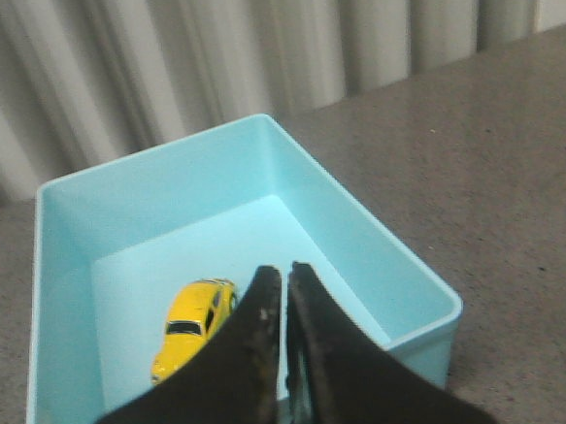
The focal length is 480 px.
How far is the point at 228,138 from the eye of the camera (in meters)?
0.475

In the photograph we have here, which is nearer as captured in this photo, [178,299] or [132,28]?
[178,299]

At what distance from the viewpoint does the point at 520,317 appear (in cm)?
38.7

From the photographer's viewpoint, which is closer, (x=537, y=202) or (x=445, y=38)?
(x=537, y=202)

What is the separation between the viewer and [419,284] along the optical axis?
298 mm

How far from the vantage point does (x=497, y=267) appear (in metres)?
0.432

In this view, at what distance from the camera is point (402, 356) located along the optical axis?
10.24 inches

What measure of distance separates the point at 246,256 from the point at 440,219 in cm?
20.2

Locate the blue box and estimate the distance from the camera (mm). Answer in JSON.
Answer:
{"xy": [377, 236], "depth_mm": 328}

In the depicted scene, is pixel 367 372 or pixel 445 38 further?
pixel 445 38

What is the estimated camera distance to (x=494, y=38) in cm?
78.6

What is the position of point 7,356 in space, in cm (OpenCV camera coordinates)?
(-24.0, 12.6, 42.7)

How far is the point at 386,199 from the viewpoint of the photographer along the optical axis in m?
0.535

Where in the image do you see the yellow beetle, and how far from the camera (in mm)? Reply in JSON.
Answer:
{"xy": [194, 325], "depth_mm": 369}

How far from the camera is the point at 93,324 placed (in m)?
0.431

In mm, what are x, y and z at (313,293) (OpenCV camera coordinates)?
(6, 16, 96)

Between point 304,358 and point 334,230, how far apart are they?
332 mm

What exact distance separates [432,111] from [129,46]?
42.3 centimetres

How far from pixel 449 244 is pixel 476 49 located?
0.475 m
